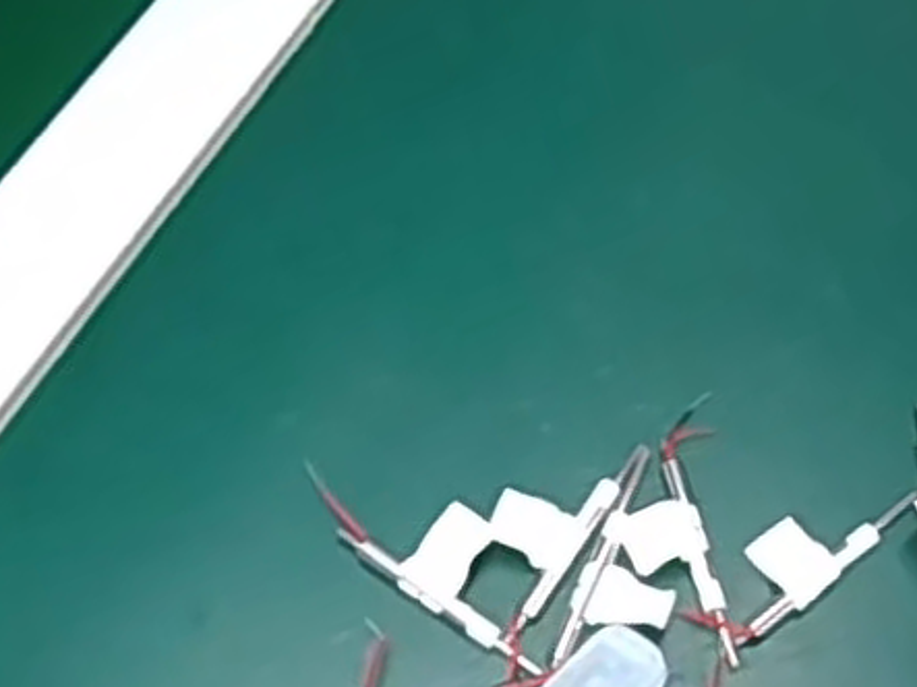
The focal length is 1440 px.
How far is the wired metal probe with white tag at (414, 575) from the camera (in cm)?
33.2
